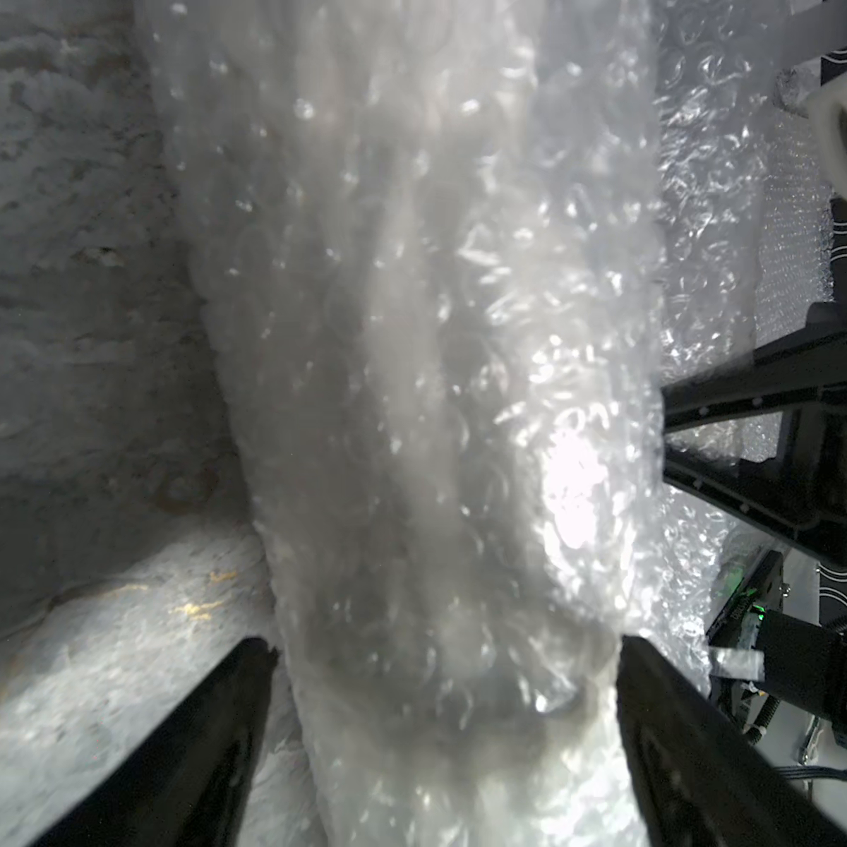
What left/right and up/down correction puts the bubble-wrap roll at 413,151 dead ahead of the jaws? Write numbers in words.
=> left: zero centimetres, up: nine centimetres
